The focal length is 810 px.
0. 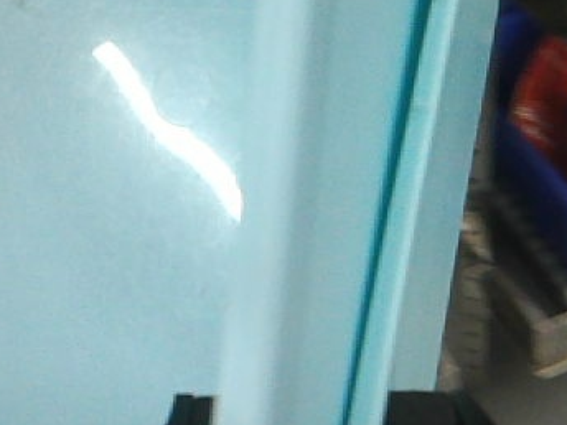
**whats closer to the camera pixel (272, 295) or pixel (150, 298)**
pixel (272, 295)

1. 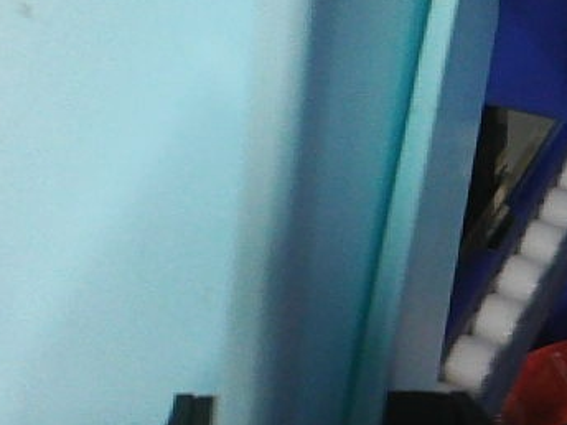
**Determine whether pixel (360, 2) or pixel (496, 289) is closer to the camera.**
pixel (360, 2)

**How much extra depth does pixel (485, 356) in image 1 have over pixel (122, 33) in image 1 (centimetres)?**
27.1

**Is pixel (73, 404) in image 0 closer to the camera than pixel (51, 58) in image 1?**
no

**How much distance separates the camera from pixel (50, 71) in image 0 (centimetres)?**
22.1

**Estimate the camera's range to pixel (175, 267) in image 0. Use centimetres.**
22.2

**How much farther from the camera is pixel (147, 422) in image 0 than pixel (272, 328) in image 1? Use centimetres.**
14.1

